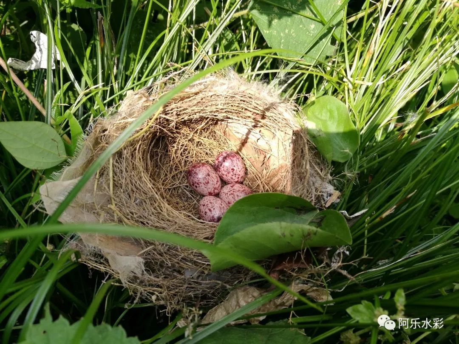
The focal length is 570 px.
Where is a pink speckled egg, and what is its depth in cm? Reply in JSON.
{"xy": [204, 179], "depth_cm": 34.2}
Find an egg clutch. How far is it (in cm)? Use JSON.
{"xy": [213, 184], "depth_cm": 34.4}
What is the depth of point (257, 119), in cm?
33.0
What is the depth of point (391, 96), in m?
0.313
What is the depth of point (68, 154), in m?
0.286
